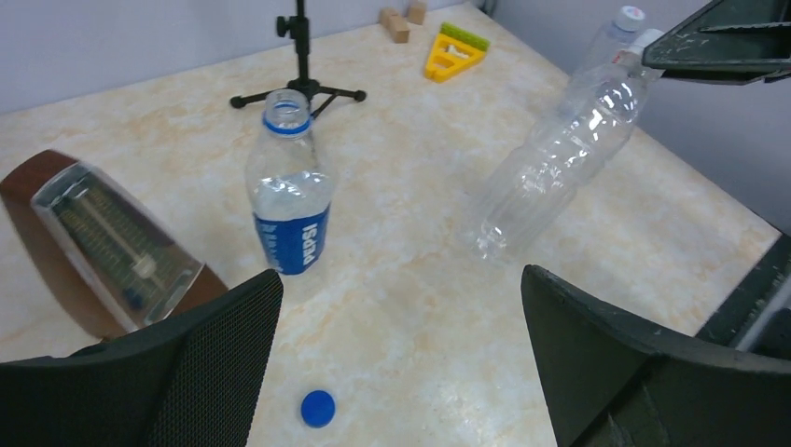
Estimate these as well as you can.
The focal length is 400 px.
Query: If someone said the camera shows the labelled bottle at (289, 174) on the gripper's left, would you disagree or agree?
Result: agree
Query: Which of the blue cap at (317, 402) or the labelled bottle at (289, 174) survives longer if the picture is cropped upward from its bottom?
Result: the labelled bottle
